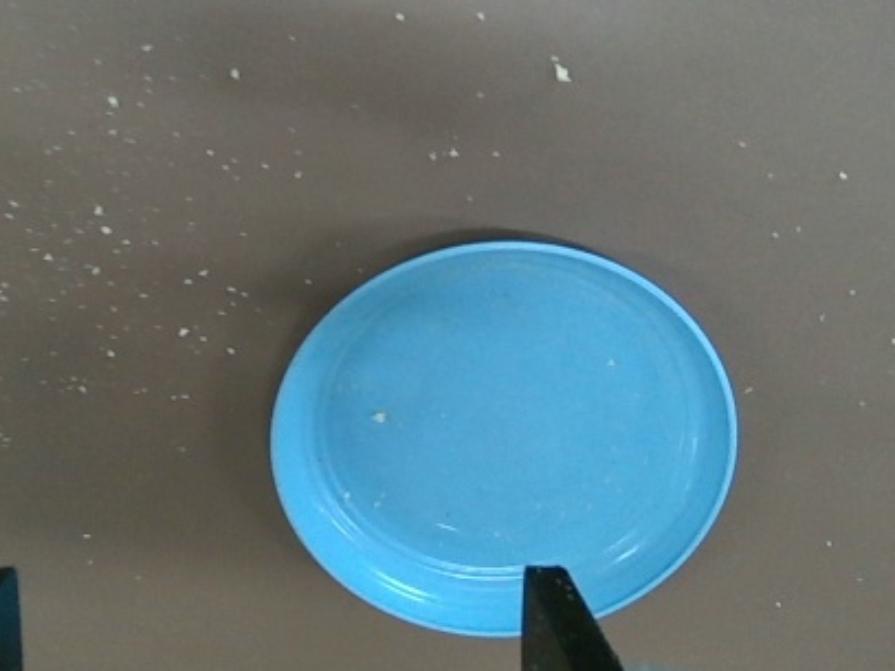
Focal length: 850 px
narrower than 90 millimetres, the blue plate? Answer yes or no. no
